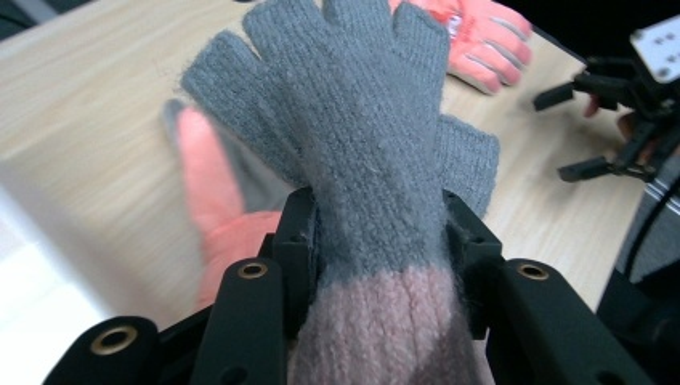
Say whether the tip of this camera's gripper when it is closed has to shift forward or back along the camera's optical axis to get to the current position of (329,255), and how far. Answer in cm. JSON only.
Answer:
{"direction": "back", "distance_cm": 2.9}

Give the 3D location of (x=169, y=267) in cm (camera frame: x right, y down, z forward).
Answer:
(-13.6, 6.1, 27.8)

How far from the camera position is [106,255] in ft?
0.903

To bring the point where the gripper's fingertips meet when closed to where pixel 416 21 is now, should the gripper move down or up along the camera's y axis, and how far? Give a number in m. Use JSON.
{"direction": "up", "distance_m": 0.077}

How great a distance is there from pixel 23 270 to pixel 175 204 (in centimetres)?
11.7

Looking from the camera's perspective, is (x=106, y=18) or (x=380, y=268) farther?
(x=106, y=18)

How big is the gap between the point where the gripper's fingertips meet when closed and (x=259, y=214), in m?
0.164

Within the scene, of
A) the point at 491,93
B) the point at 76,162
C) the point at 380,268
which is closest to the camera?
the point at 380,268

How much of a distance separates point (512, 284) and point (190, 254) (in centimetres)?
27.0

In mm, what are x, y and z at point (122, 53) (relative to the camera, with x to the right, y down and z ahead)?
(-225, -144, 359)

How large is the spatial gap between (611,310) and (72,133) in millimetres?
616

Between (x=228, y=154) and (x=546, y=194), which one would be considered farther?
(x=546, y=194)

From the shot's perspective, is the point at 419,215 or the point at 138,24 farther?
the point at 138,24

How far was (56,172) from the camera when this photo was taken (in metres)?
0.297

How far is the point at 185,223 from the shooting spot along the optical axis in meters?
0.295

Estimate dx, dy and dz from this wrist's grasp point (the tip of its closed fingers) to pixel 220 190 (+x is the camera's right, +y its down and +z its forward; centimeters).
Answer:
(-10.1, -0.8, 15.3)

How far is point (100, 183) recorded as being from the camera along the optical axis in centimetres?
29.8

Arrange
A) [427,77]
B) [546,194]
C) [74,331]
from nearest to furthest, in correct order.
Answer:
1. [427,77]
2. [74,331]
3. [546,194]

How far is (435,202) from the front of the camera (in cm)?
8.5

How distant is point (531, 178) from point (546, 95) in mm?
98

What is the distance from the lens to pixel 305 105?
0.307ft

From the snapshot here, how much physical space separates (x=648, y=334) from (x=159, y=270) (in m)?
0.525

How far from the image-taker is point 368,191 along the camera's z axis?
8.4cm

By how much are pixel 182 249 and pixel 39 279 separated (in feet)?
0.339

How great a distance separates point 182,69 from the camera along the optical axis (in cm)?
36.3

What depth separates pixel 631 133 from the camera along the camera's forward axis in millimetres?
335

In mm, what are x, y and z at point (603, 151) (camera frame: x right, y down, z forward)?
(311, -47, 403)
